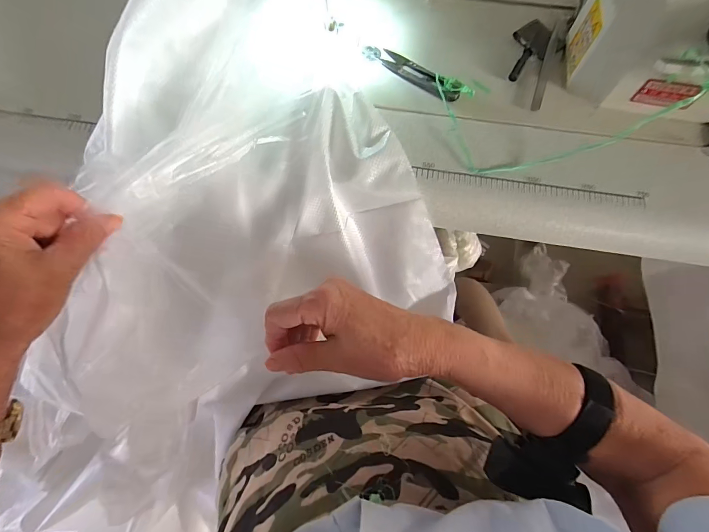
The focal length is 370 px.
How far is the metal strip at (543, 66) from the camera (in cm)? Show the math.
Opposite edges: (558, 21), (533, 111)
Physical size: about 9.8 cm
Size in pixels = sqrt((558 - 533)^2 + (111 - 21)^2) = 93 px
Depth = focal length * physical size / size in pixels = 370 * 9.8 / 93 = 39.0 cm
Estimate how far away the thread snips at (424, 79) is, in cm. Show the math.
Opposite edges: (381, 58), (457, 100)
Physical size: about 9.0 cm
Size in pixels = sqrt((457 - 381)^2 + (100 - 58)^2) = 87 px
Depth = focal length * physical size / size in pixels = 370 * 9.0 / 87 = 38.3 cm
